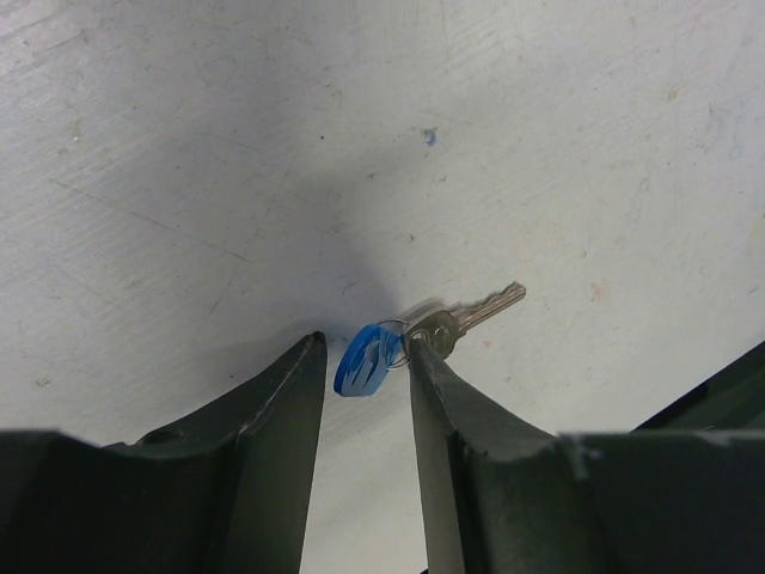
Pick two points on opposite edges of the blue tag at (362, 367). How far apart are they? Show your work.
Real size ≈ 2.3 cm
Edges: (345, 396), (386, 329)
Apparent size = √((386 - 345)² + (396 - 329)²) = 79 px
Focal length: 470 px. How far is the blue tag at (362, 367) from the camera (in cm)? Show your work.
Depth = focal length × real size / apparent size = 470 × 2.3 / 79 = 13.7 cm
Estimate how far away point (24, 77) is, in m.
0.094
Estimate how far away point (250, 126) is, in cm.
11.4
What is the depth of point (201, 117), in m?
0.109
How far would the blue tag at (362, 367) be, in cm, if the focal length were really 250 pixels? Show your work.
Depth = focal length × real size / apparent size = 250 × 2.3 / 79 = 7.3 cm
